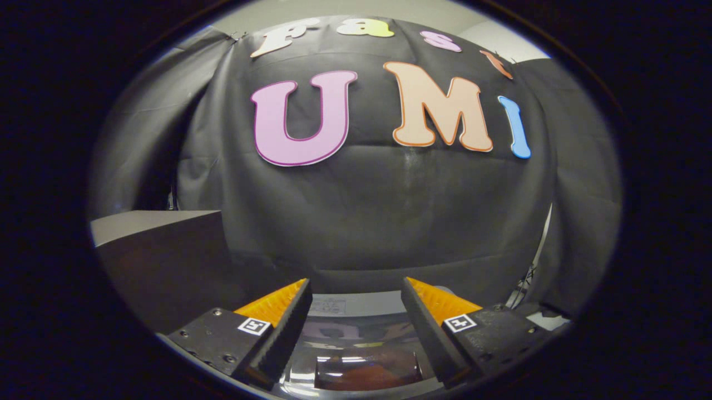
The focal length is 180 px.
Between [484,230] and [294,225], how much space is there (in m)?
0.568

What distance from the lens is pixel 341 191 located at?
0.439 meters

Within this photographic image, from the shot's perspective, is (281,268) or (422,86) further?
(281,268)

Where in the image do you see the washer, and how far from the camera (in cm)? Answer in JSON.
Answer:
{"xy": [356, 305], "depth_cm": 27.6}

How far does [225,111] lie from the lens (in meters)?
0.377

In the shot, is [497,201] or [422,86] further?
[497,201]

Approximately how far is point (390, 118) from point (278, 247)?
0.503 metres

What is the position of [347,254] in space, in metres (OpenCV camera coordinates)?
(-0.032, 0.145, 0.480)

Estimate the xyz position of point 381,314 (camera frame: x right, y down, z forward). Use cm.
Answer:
(3.8, 20.9, 25.8)

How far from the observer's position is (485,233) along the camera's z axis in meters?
0.473

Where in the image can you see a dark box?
(161, 255)

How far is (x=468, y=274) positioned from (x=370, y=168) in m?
0.509

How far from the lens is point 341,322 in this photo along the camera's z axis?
0.830 feet

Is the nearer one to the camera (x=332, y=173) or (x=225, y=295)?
(x=225, y=295)

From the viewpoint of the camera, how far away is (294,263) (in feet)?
1.615

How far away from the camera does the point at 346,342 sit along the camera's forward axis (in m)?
0.212

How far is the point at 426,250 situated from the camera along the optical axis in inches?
18.83

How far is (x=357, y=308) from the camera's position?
272mm

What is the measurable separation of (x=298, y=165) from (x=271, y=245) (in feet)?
0.916
